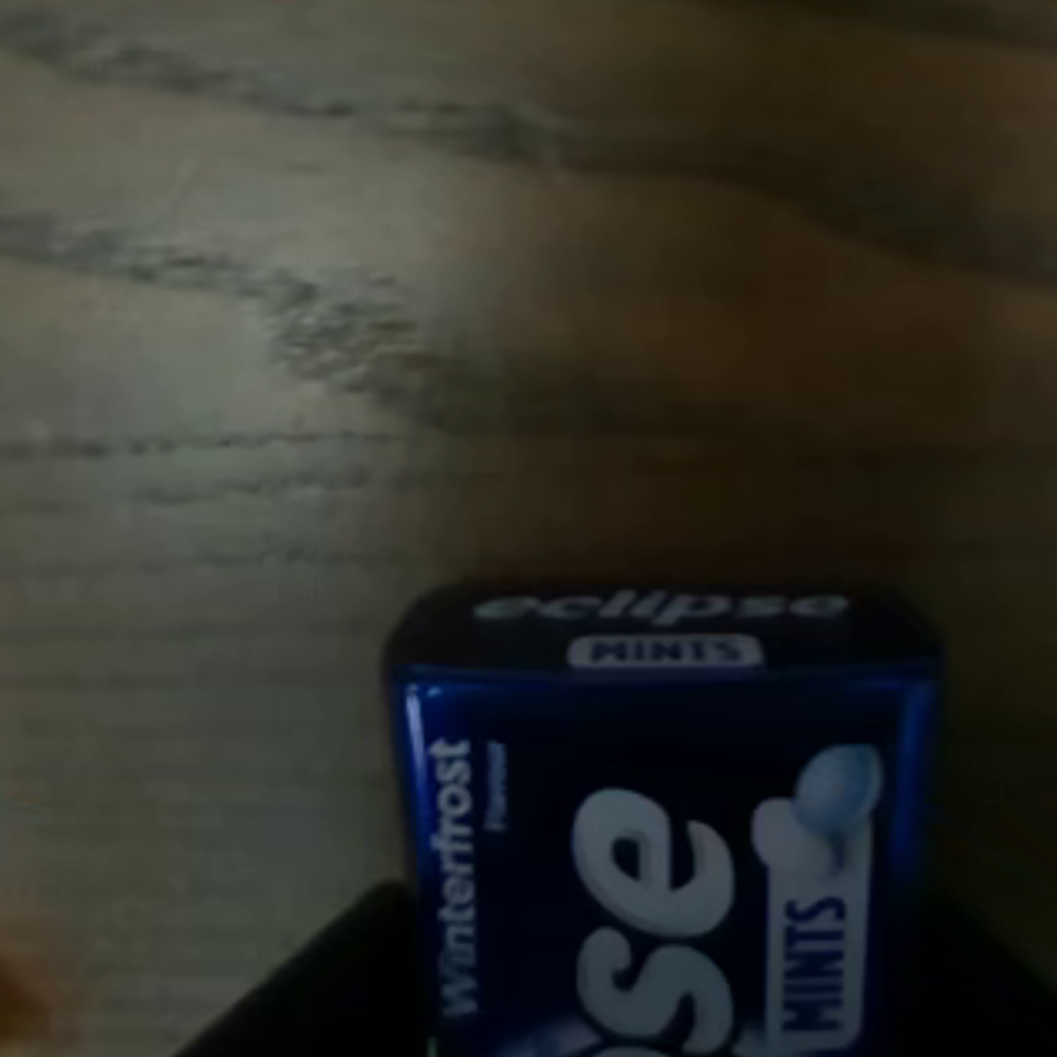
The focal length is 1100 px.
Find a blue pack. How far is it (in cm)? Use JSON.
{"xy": [665, 738], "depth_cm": 7.3}
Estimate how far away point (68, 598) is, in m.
0.094
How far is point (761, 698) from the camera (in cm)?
7.2
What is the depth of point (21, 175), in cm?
8.6
